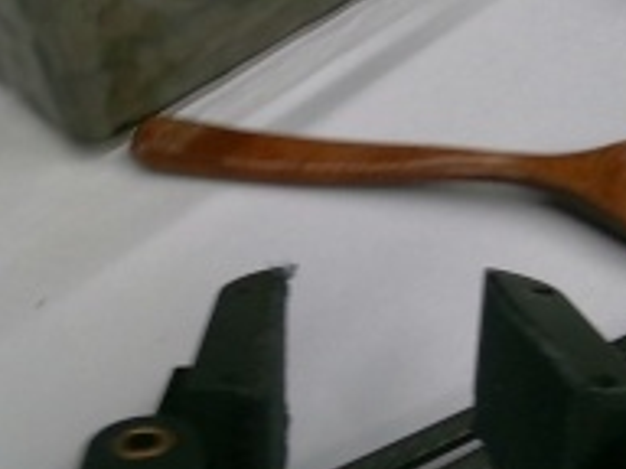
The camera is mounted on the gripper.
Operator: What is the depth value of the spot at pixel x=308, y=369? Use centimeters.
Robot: 15
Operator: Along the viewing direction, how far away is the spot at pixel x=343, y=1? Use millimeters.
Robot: 234
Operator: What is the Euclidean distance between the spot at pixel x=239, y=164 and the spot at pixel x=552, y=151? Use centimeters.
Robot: 9
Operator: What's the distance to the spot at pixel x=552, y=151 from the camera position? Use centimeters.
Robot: 20
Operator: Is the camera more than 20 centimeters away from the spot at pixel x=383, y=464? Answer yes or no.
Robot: no
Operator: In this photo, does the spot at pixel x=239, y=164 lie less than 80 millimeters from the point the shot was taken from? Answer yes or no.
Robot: no
